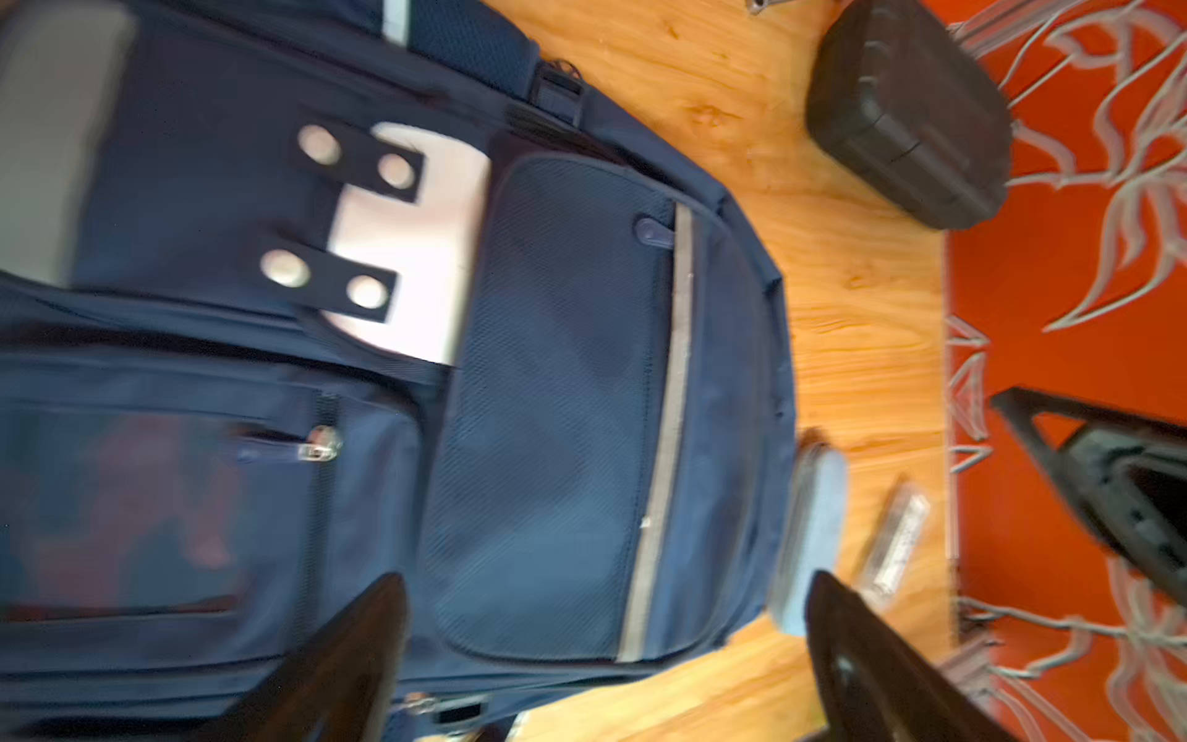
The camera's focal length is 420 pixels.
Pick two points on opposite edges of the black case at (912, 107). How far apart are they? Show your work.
Real size ~ 24.9 cm
Edge pixels: (823, 40), (1006, 178)
Size in pixels = sqrt((1006 - 823)**2 + (178 - 40)**2) = 229 px
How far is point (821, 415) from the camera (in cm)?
42.6
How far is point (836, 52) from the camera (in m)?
0.394
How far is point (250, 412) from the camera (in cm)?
19.0
